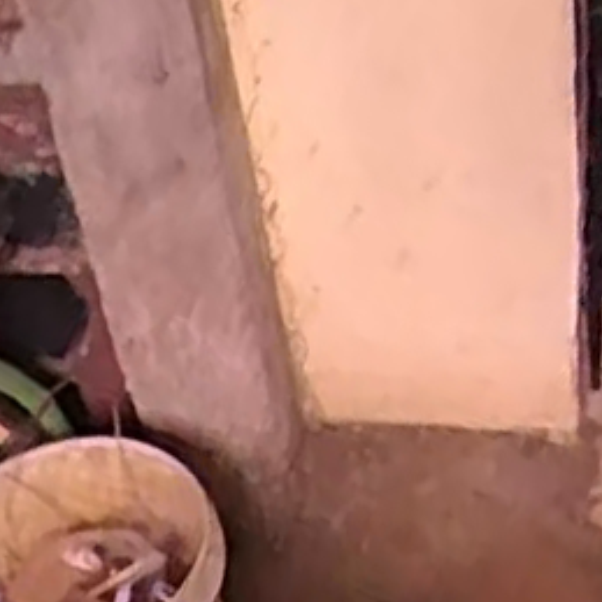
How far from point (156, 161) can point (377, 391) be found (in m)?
0.59

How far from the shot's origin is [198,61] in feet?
4.67

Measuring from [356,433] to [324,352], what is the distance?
14.2cm

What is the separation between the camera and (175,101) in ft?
4.71

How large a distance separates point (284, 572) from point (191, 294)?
424 mm

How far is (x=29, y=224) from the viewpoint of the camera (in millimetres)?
1705

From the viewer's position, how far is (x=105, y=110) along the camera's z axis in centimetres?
144.9

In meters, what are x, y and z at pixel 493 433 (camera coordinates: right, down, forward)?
(0.275, 0.188, 1.980)

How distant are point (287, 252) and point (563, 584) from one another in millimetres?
544

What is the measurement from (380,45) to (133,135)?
312 millimetres

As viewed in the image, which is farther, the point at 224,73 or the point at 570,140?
the point at 570,140

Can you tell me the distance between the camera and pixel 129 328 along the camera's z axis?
1662mm

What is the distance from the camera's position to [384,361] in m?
1.91

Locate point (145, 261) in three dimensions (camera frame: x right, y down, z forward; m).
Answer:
(-0.174, -0.046, 1.596)

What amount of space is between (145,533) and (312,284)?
1.262ft

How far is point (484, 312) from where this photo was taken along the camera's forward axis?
1.87 m

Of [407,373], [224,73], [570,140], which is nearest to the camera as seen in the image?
[224,73]

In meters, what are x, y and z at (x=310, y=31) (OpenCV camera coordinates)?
(0.010, -0.306, 1.568)

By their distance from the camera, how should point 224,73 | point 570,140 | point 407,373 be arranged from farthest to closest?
point 407,373, point 570,140, point 224,73

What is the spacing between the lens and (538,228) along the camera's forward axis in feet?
5.88

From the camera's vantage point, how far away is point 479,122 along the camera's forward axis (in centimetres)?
167.1
